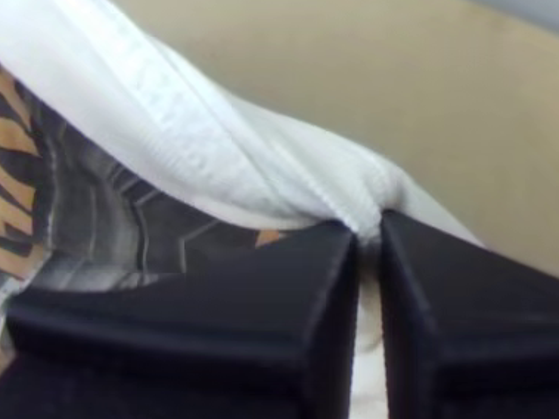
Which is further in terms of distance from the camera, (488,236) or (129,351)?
(488,236)

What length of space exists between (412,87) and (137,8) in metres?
0.281

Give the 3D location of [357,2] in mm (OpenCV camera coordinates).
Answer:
(68, -186, 425)

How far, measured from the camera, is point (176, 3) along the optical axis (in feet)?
1.498

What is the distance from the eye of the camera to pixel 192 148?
0.366ft

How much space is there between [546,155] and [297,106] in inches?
7.82

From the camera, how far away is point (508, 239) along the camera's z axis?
1.079 feet

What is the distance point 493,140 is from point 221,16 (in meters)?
0.265

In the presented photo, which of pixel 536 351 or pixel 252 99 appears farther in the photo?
pixel 252 99

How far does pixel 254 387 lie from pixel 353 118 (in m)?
0.355

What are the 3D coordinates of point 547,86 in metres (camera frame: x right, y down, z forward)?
(0.220, -0.095, 0.366)

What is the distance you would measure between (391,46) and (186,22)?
19.1cm

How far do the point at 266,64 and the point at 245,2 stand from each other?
7.9 centimetres

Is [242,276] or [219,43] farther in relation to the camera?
[219,43]

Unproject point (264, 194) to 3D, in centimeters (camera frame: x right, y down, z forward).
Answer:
(-0.3, -0.3, 10.8)

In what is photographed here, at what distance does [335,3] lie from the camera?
16.89 inches

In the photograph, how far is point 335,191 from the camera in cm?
9.9

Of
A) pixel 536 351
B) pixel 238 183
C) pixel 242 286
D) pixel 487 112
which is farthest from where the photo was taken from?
pixel 487 112

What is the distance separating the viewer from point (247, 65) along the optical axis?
416 mm

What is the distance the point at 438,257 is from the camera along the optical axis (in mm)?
69

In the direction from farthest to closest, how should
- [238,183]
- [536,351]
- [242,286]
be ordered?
1. [238,183]
2. [242,286]
3. [536,351]

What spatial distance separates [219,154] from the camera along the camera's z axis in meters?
0.110

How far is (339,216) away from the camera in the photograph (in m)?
0.098
